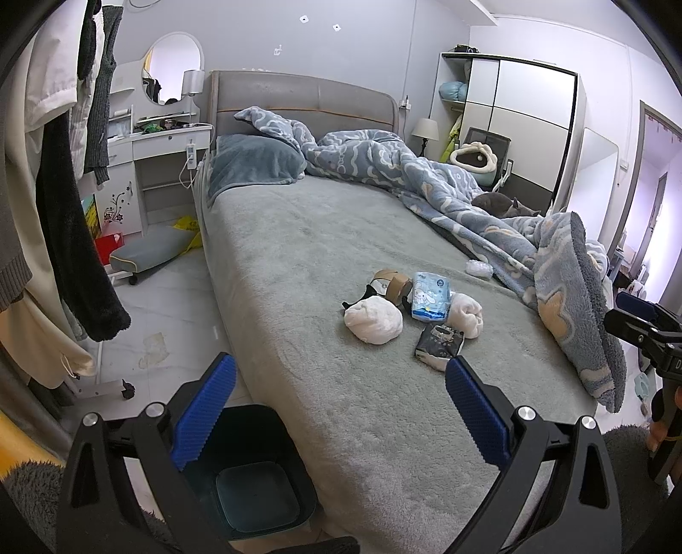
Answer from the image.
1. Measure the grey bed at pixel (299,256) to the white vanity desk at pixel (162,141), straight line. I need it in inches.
about 51.4 inches
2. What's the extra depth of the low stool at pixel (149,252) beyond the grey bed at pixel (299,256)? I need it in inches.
about 21.1 inches
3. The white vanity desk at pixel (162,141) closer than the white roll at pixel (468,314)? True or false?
false
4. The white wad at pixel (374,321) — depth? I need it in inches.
about 12.3 inches
